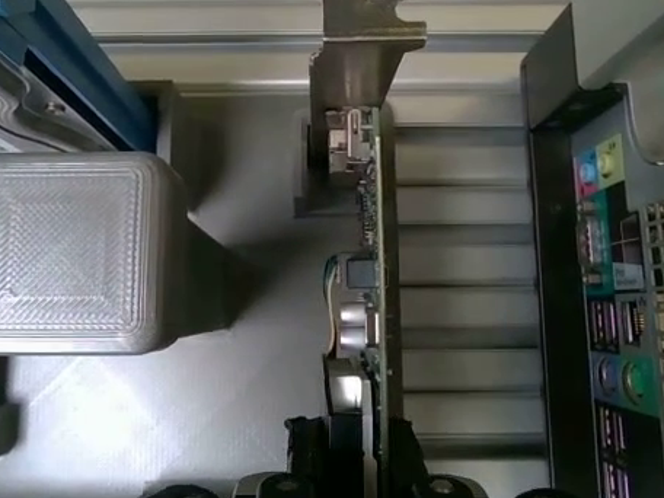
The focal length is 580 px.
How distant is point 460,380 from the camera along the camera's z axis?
0.221 meters

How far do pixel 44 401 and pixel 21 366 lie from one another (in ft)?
0.052

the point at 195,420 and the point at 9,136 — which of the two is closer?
the point at 9,136

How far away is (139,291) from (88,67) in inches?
3.26

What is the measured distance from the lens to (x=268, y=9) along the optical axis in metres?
0.236

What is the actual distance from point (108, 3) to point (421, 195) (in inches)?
6.10

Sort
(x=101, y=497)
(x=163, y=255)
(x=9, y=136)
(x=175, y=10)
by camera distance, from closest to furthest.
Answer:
(x=163, y=255) → (x=9, y=136) → (x=101, y=497) → (x=175, y=10)

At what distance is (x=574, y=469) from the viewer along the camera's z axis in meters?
0.202

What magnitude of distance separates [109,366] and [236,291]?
0.179 feet

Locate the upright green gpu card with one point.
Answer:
[374,232]

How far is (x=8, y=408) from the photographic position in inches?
8.10

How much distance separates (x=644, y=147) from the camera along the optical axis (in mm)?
171

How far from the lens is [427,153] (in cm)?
23.1

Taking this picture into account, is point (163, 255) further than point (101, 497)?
No

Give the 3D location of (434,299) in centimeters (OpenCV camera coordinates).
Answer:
(3.9, 1.9, 22.5)

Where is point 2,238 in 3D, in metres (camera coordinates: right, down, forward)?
(-0.045, -0.001, 0.076)

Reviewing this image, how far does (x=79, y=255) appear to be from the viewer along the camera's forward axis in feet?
0.249

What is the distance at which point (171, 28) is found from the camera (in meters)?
0.234
